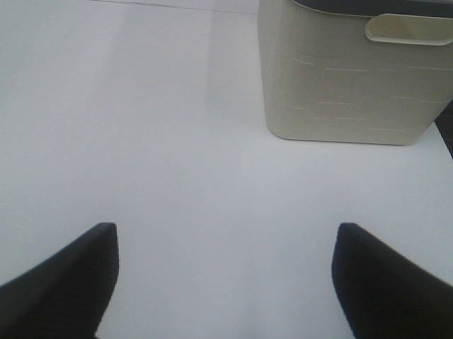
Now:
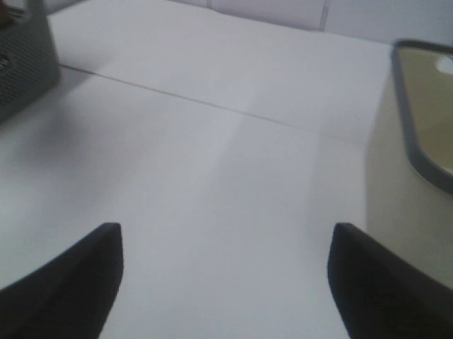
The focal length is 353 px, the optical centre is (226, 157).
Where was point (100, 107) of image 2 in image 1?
out of view
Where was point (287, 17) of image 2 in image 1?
out of view
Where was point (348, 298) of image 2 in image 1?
on the gripper
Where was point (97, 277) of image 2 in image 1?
on the gripper
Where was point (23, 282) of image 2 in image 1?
on the gripper
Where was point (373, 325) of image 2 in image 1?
on the gripper
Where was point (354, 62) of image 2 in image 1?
out of view
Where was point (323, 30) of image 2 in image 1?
out of view
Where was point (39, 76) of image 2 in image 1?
out of view
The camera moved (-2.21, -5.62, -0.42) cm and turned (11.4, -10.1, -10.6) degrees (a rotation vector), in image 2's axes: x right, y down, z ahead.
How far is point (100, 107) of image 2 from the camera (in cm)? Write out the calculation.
Match in image 1: out of view, so can't triangulate
Depth ≈ 46.1 cm
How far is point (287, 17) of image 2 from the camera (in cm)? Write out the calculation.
Match in image 1: out of view, so can't triangulate
Depth ≈ 68.6 cm
